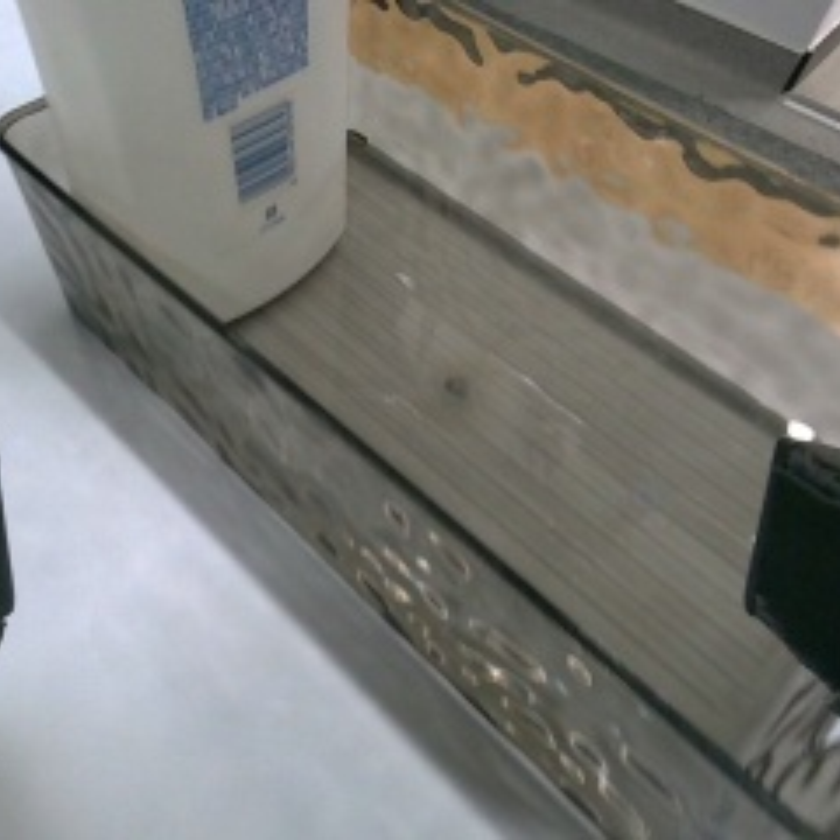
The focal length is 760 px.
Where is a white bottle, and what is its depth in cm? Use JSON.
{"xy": [194, 85], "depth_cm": 19.6}
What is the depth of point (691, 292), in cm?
25.5
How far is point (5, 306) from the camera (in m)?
0.284
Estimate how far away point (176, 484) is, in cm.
24.2
